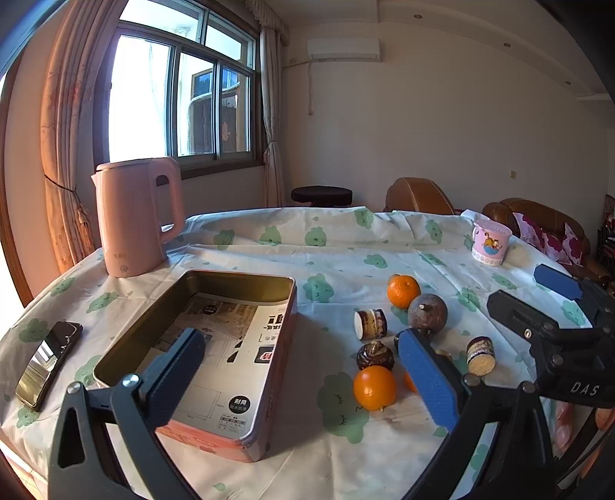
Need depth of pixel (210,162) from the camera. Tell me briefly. Pixel (210,162) appears at a camera distance of 63.2 inches.
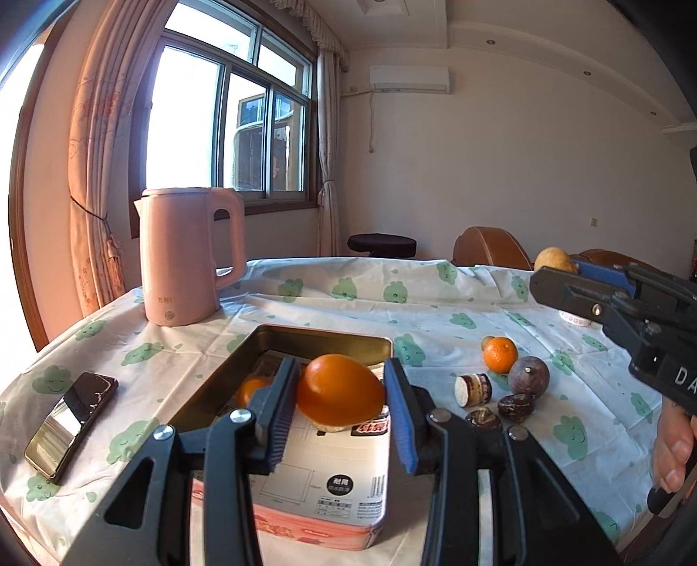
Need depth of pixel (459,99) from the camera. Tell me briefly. Pixel (459,99) appears at a camera distance of 73.9 inches.
